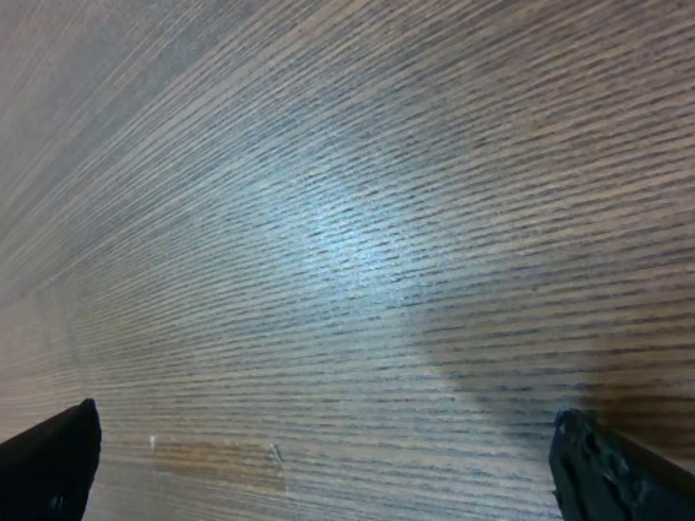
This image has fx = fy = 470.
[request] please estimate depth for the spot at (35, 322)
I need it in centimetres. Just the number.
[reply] 28.3
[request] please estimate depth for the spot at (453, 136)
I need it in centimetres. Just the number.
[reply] 11.6
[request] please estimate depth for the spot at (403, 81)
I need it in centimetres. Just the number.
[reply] 12.2
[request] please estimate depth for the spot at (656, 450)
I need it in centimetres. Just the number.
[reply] 9.8
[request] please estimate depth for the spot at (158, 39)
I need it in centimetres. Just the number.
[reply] 18.0
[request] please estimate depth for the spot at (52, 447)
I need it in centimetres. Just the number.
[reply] 7.7
